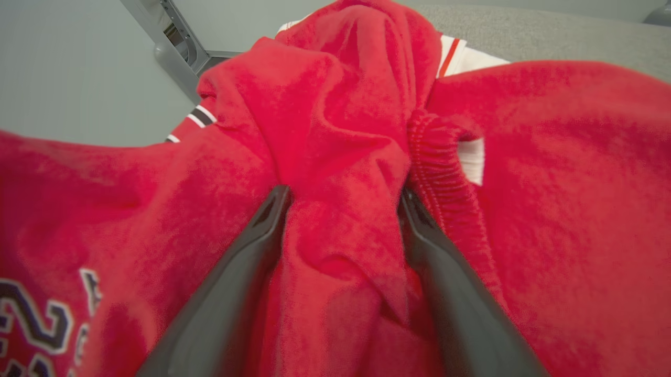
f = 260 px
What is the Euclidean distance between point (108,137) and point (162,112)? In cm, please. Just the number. 10.7
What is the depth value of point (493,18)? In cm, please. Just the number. 18.2
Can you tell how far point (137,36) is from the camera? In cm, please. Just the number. 40.9
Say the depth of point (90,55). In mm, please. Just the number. 358
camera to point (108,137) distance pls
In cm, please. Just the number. 41.0
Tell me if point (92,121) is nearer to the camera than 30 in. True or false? True
